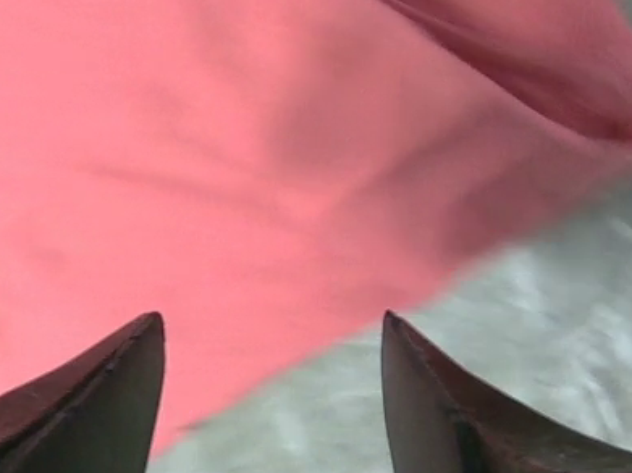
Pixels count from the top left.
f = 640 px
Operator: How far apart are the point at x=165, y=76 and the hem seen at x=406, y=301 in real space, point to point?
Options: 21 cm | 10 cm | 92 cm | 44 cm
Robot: 10 cm
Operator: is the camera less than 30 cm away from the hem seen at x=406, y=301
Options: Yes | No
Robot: Yes
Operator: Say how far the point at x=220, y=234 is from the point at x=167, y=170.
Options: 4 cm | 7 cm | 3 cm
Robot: 3 cm
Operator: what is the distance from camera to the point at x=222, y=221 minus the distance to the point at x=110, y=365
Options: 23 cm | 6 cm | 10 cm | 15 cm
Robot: 10 cm
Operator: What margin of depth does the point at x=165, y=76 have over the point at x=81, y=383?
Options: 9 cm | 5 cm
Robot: 9 cm
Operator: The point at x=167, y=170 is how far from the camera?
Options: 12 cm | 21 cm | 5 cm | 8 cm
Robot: 21 cm
